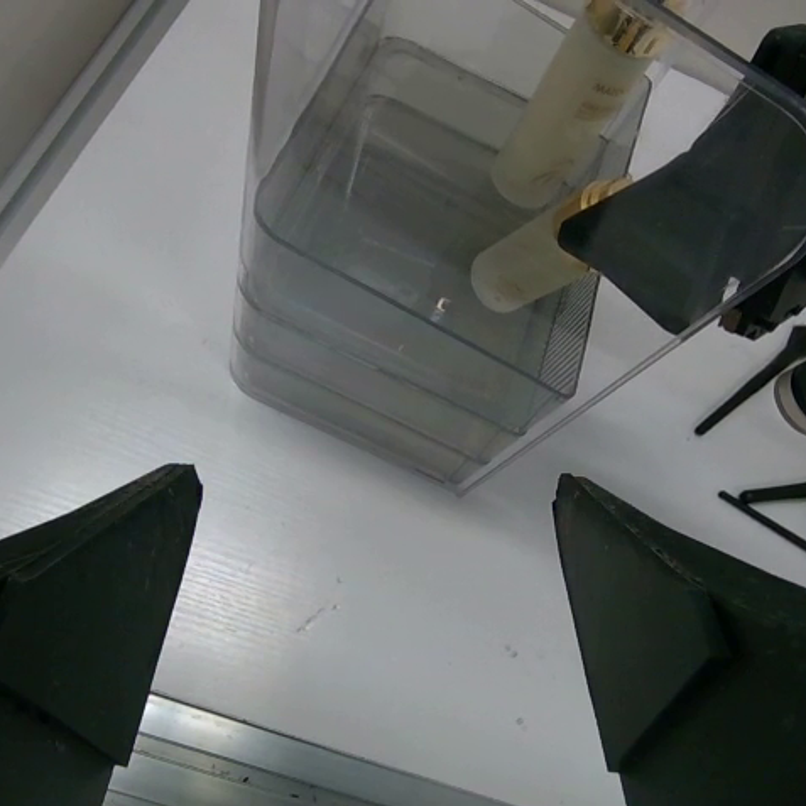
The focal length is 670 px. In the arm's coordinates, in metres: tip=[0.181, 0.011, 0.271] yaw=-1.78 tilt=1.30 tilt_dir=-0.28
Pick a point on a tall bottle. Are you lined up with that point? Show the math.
Tall bottle: pixel (610, 46)
Where the gripper would land if lowered vertically: (262, 615)
Error right in the image ≈ 0.117 m
Error up in the image ≈ 0.234 m
Image right, in the arm's axes = (cos(yaw), sin(yaw)) = (cos(-1.78), sin(-1.78)) = (-0.208, -0.978)
Image up, in the arm's axes = (-sin(yaw), cos(yaw)) = (0.978, -0.208)
Move = error right × image right + error up × image up = 0.117 × (-0.208, -0.978) + 0.234 × (0.978, -0.208) = (0.205, -0.163) m
Goal = tip + move = (0.181, 0.011) + (0.205, -0.163) = (0.386, -0.152) m
Distance to move = √(0.205² + (-0.163)²) = 0.262 m
Lined up (within 0.02 m)? 0.262 ≥ 0.02, so no
